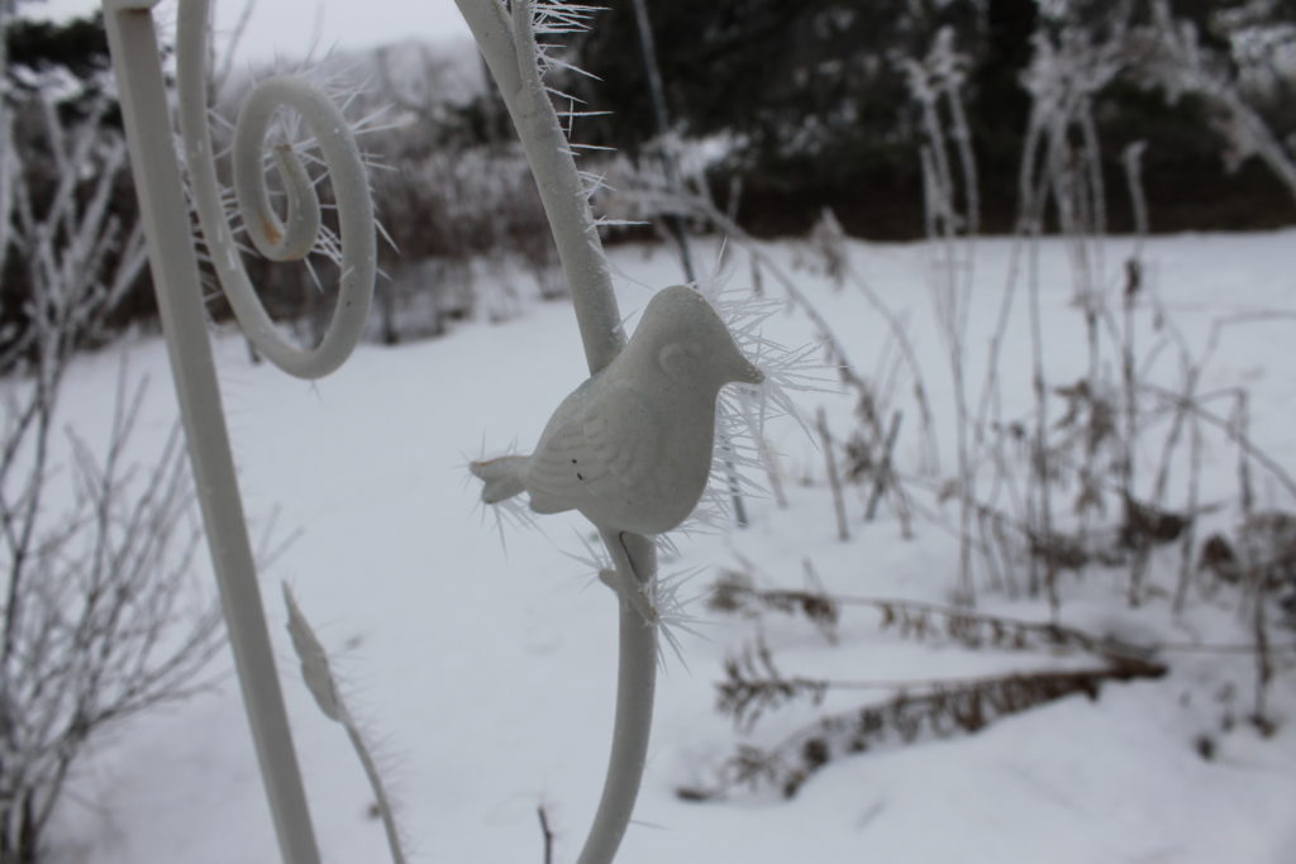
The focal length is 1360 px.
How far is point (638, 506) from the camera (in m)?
0.356
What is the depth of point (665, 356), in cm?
33.9
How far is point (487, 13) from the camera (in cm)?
36.6
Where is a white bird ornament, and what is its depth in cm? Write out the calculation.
Position in the image: (635, 425)
Endpoints: (549, 510), (725, 329)
Size in pixels = √((725 - 549)² + (510 - 329)²) = 252 px
Actual size ≈ 6.5 cm
Distance = focal length · actual size / size in pixels = 1360 · 6.5 / 252 = 35.1 cm
